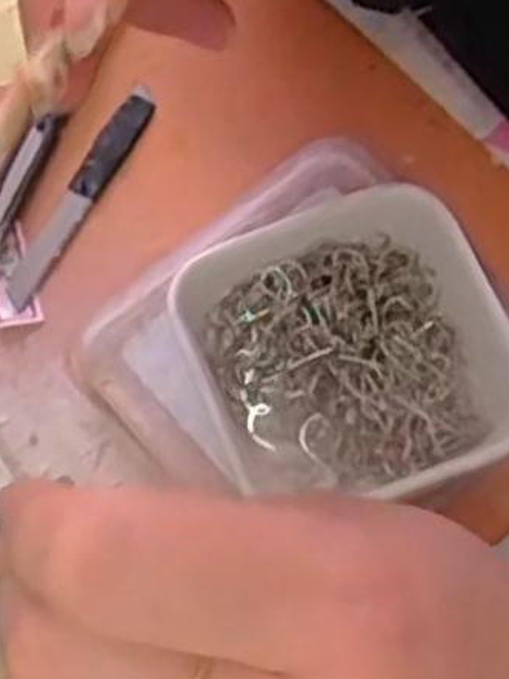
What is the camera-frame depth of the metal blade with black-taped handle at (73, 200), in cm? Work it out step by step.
Edges: (148, 92), (10, 301)
Physical size across the view ~ 7.7 cm
Apparent size = sqrt((148 - 10)**2 + (301 - 92)**2) = 250 px
Focal length ~ 1110 px
Distance from the camera = focal length * physical size / apparent size = 1110 * 7.7 / 250 = 34.2 cm
